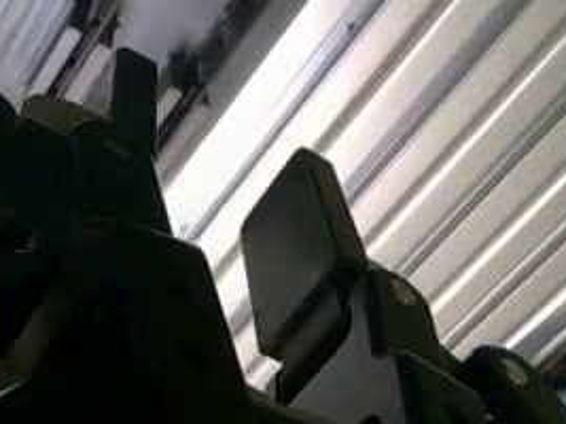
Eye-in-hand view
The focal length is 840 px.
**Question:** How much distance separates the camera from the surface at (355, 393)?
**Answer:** About 4.2 inches.

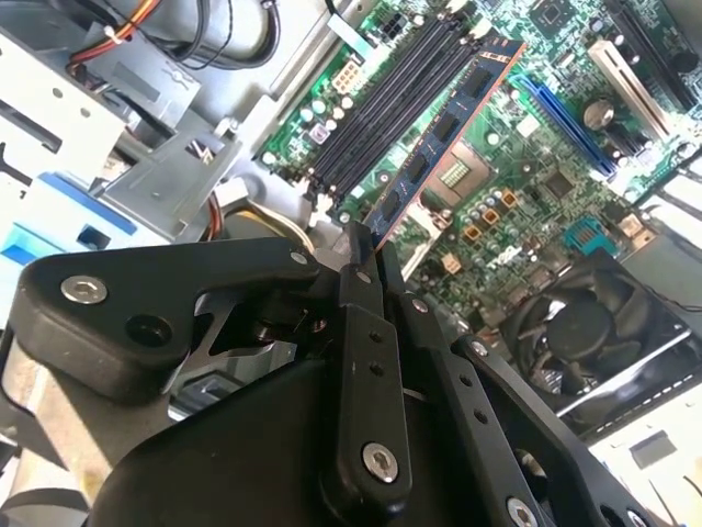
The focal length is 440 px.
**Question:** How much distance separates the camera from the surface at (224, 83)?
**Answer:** About 11.7 inches.

